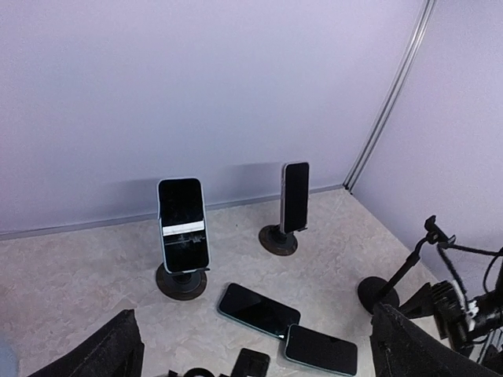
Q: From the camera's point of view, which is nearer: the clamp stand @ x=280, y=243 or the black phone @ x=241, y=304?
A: Comparing the clamp stand @ x=280, y=243 and the black phone @ x=241, y=304, the smaller distance from the camera belongs to the black phone.
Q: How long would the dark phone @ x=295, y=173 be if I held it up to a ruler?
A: Along its longest axis, the dark phone @ x=295, y=173 measures 14.3 centimeters.
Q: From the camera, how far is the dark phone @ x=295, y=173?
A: The distance from the camera to the dark phone @ x=295, y=173 comes out to 55.3 centimeters.
